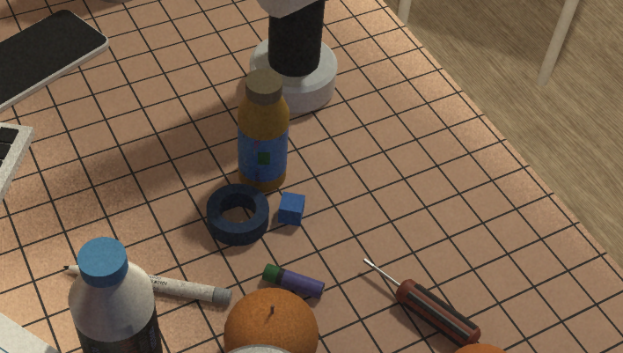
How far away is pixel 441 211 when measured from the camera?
0.74 m

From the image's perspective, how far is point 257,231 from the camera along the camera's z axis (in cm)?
69.9

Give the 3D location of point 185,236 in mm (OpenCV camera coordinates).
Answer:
(-108, 51, 708)

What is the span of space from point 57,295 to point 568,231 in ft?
1.44

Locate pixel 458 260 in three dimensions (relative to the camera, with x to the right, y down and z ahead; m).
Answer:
(0.126, 0.072, 0.709)

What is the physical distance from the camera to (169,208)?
2.383 feet

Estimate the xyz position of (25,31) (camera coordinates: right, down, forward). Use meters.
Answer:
(-0.293, -0.149, 0.850)

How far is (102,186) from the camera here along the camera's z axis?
0.74 meters

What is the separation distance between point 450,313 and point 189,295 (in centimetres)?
20.8

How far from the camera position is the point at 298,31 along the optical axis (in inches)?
29.47

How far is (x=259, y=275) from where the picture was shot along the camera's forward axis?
0.69 m

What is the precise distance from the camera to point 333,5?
36.22 inches

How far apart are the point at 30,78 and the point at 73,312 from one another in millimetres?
347

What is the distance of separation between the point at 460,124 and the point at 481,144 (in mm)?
31

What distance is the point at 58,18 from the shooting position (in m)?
0.87

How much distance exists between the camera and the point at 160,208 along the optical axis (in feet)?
2.38

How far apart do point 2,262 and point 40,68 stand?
225 mm
